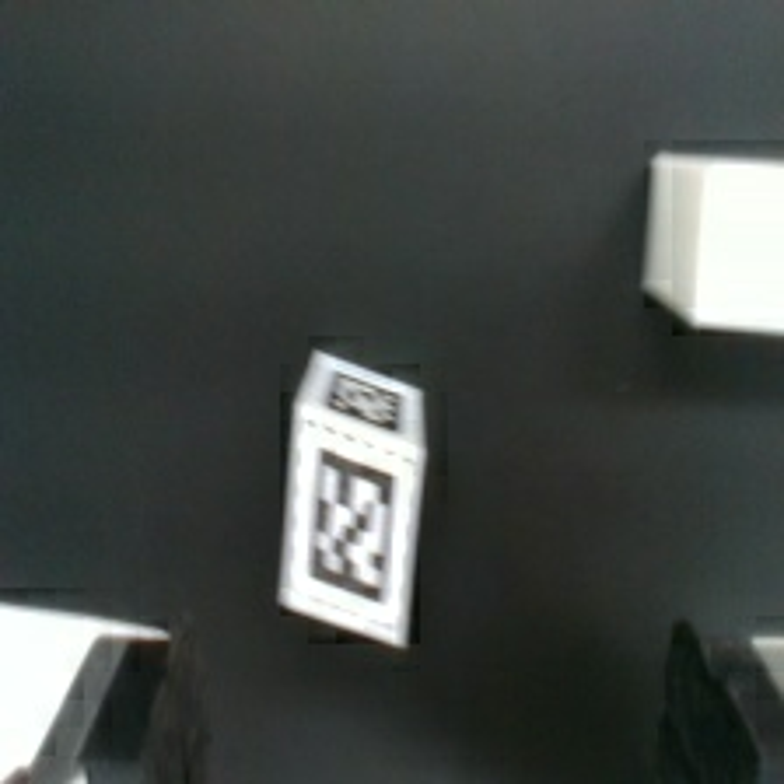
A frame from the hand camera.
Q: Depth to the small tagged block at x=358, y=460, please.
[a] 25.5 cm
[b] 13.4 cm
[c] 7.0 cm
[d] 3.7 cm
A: b
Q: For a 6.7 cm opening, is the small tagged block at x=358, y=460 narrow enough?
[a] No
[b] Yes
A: b
